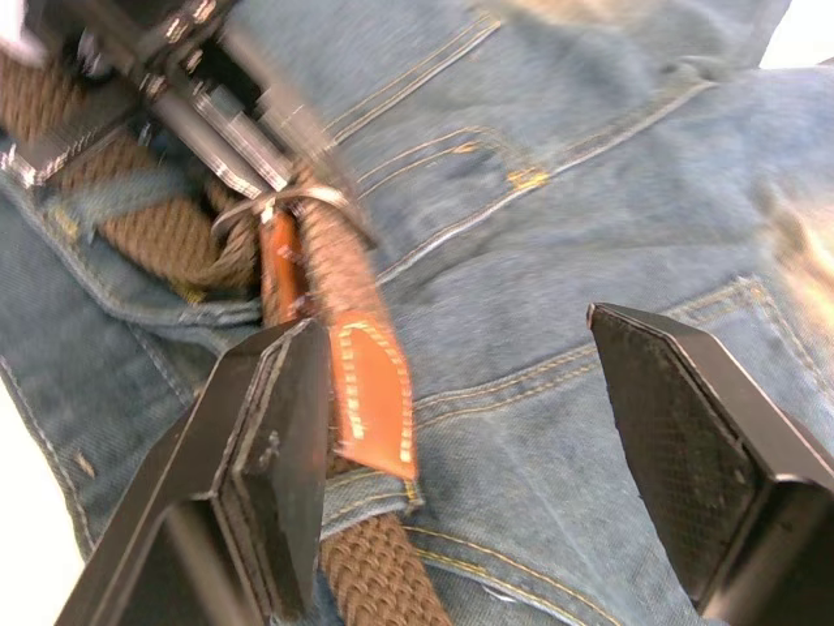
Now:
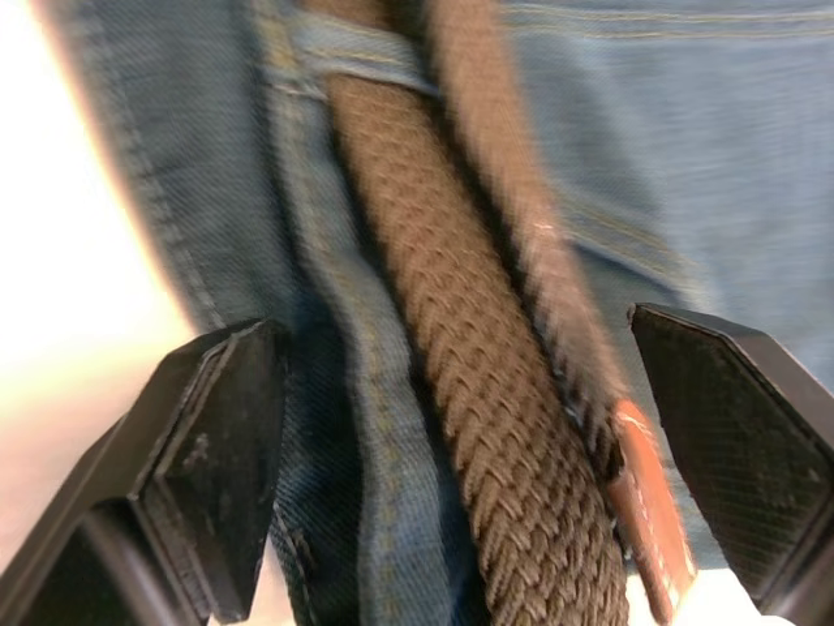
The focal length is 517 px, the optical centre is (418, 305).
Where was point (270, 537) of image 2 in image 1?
on the gripper
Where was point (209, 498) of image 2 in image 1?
on the gripper
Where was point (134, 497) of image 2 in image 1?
on the gripper
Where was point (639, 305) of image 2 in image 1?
on the gripper
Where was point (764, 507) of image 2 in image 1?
on the gripper
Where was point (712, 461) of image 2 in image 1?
on the gripper
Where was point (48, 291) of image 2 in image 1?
out of view
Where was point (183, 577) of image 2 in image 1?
on the gripper
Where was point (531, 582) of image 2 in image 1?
out of view
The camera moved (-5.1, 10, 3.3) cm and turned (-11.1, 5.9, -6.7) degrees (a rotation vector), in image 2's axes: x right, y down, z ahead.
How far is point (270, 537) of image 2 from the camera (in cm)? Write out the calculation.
In image 1: it moves with the camera, so can't triangulate
Estimated depth ≈ 9.2 cm
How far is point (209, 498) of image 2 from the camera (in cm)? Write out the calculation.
In image 1: it moves with the camera, so can't triangulate
Estimated depth ≈ 6.4 cm
